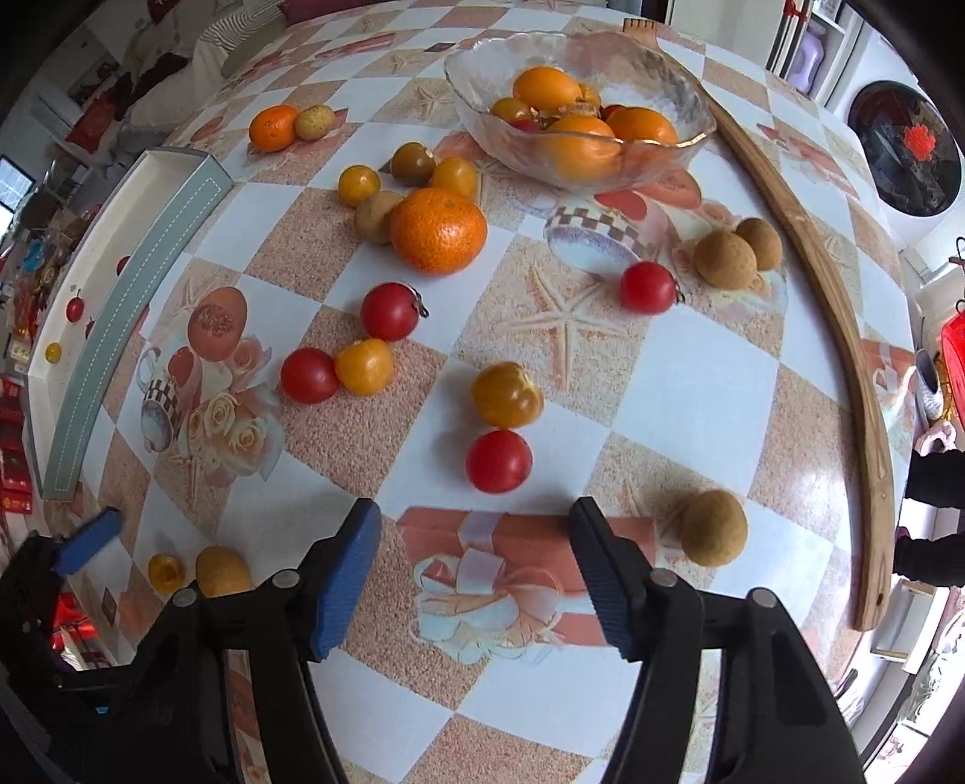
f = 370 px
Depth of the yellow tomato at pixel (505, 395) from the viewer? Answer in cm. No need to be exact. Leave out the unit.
11

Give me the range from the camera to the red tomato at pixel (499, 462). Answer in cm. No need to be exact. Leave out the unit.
11

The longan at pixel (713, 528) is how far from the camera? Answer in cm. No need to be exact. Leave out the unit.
10

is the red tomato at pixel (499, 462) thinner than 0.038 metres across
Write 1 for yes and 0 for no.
1

